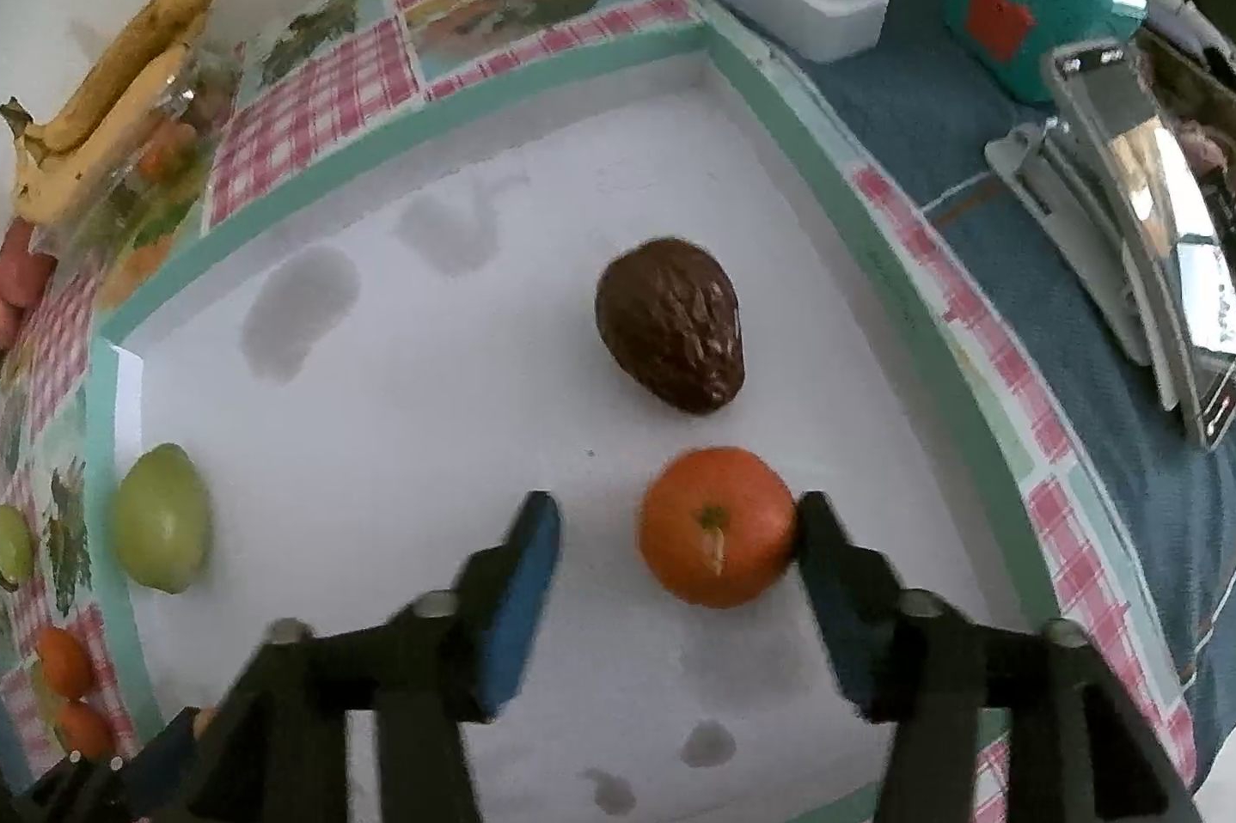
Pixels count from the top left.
If a second camera were placed far out along the first camera's view direction, facing back at it, which object would it see as more distant, the white power strip or the dark avocado?
A: the dark avocado
B: the white power strip
A: the dark avocado
A scanner reads this picture one horizontal line at a time, beginning with the top line. Which of the dark avocado or the white power strip does it reach first?
A: the white power strip
B: the dark avocado
A: the white power strip
Suppose the arm on whichever side of the frame is closer handles the white power strip. Is that the right-side arm?
A: no
B: yes
B: yes
Facing the lens head-on, would the white power strip be off to your left or right?
A: right
B: left
B: left
With equal real widths, which would appear narrower in the image: the dark avocado or the white power strip?
A: the white power strip
B: the dark avocado
A: the white power strip
